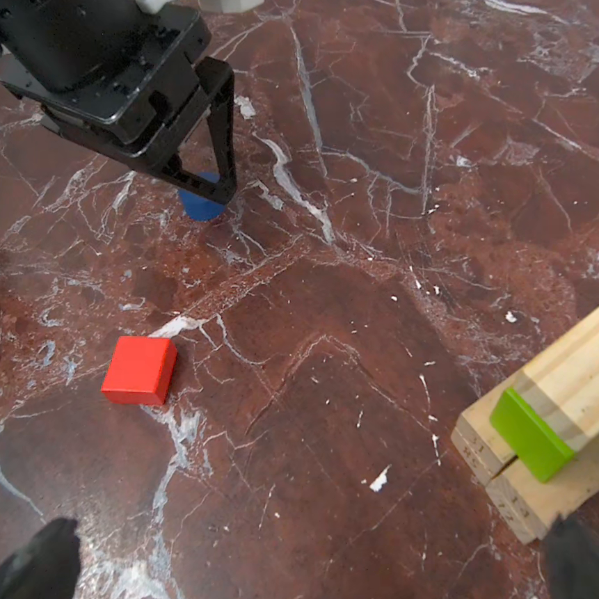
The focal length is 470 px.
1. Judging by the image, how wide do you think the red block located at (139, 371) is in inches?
roughly 1.3 inches
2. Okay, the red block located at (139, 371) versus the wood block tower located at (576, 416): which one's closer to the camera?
the wood block tower
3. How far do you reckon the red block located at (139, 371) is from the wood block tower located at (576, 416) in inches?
roughly 7.8 inches
